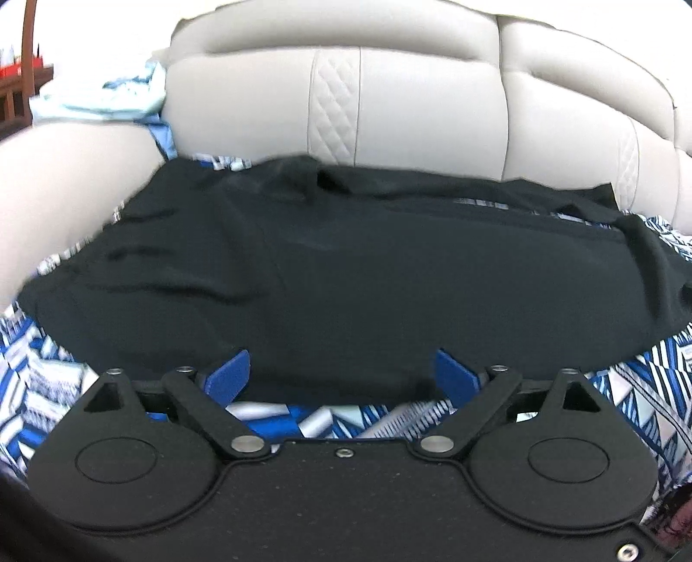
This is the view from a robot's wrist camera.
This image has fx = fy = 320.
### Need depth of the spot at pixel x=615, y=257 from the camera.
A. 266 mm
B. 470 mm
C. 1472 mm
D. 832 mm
A.

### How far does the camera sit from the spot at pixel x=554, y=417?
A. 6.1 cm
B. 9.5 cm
A.

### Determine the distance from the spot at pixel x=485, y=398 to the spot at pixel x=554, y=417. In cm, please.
2.1 cm.

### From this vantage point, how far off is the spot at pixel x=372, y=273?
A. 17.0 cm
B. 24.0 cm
B.

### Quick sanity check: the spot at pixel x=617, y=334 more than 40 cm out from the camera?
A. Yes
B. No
B.

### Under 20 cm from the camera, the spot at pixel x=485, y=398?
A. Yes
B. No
A.

